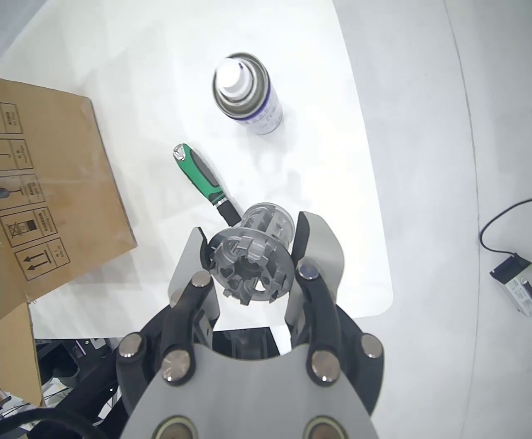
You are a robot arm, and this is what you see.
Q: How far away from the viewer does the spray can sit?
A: 13.9 cm
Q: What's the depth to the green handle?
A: 24.7 cm
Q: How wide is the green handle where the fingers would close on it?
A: 2.8 cm
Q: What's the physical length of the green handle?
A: 8.6 cm
